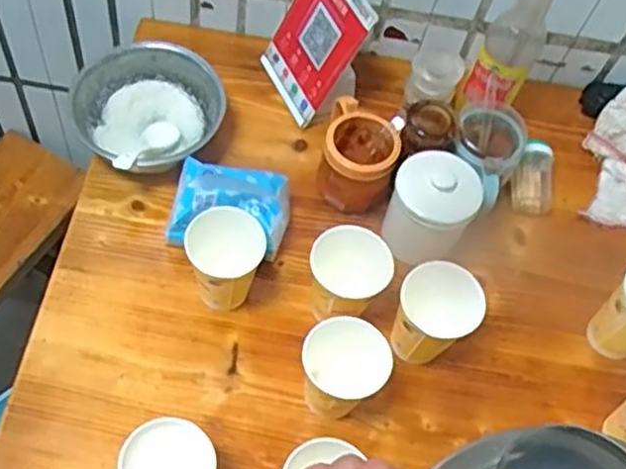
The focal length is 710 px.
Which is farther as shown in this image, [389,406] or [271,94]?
[271,94]

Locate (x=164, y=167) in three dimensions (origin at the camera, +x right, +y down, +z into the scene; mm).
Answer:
(-172, -78, 820)

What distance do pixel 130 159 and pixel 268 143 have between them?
19.7 cm

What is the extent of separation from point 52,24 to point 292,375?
0.662 meters

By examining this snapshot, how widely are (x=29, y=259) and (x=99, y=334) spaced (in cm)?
43.8

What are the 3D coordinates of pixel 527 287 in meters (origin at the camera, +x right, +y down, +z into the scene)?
(0.238, 0.060, 0.831)

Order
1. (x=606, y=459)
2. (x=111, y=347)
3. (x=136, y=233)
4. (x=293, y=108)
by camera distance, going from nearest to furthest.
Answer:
(x=606, y=459) < (x=111, y=347) < (x=136, y=233) < (x=293, y=108)

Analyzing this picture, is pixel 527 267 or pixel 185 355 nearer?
pixel 185 355

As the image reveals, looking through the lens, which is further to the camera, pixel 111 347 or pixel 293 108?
pixel 293 108

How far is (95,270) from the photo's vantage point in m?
0.771

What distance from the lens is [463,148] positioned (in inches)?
31.78

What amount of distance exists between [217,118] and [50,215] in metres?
0.436

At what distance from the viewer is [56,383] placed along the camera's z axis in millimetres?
697

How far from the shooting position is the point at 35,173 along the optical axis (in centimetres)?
117.8

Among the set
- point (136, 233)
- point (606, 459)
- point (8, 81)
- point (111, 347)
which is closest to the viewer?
point (606, 459)

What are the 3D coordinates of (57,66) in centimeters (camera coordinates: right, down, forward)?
(-40.3, -26.6, 110.3)

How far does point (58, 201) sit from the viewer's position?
113.2 cm

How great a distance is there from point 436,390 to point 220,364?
225 millimetres

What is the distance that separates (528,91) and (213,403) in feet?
1.916

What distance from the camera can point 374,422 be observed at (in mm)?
720

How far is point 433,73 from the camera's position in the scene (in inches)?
32.41

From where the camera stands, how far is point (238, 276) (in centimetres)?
68.1

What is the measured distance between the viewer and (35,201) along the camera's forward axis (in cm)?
114.3
